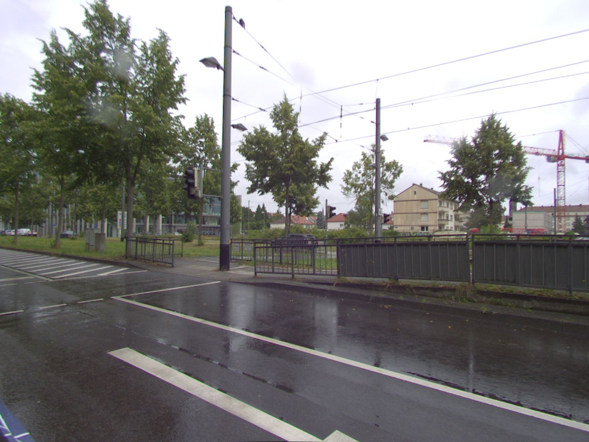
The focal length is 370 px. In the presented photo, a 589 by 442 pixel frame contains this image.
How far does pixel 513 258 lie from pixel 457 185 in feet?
78.1

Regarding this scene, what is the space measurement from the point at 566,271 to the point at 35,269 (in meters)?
12.9

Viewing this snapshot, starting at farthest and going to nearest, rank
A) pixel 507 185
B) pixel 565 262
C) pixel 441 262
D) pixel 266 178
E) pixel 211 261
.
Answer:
pixel 507 185 > pixel 266 178 > pixel 211 261 > pixel 441 262 > pixel 565 262

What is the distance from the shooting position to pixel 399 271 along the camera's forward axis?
7.71 metres

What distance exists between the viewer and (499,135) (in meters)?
25.9

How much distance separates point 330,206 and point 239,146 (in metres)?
7.17

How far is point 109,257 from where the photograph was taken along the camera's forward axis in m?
14.2

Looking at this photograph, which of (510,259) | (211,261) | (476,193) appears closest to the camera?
(510,259)

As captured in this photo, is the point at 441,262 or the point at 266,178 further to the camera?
the point at 266,178

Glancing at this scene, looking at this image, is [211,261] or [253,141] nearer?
[211,261]

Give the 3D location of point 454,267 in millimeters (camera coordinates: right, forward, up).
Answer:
(2959, 6911, -844)

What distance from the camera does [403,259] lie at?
7579 mm

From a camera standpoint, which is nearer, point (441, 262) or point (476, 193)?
point (441, 262)

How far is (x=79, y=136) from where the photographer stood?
1539 centimetres

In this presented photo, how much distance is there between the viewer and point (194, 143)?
30.6 meters

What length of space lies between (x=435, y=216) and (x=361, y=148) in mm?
53306

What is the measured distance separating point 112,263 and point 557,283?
39.9ft

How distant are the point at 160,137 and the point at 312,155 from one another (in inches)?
417

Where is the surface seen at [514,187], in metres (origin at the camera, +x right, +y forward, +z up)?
(16.10, 27.40, 2.38)

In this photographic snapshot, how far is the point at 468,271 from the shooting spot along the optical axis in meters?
6.74

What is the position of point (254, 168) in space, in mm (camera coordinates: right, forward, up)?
(-2928, 26476, 3656)

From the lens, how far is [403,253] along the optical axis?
24.9 ft

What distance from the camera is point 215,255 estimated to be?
14.5 meters
